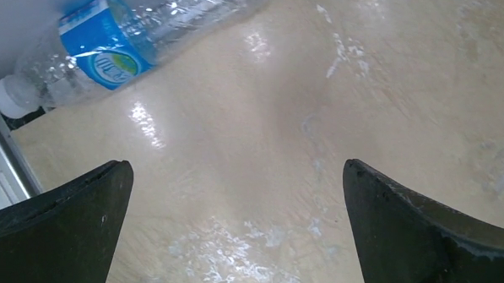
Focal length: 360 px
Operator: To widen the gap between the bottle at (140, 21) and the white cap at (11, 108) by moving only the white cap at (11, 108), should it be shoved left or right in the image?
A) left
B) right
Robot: A) left
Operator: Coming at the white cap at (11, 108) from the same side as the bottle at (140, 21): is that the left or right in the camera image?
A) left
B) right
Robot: B) right
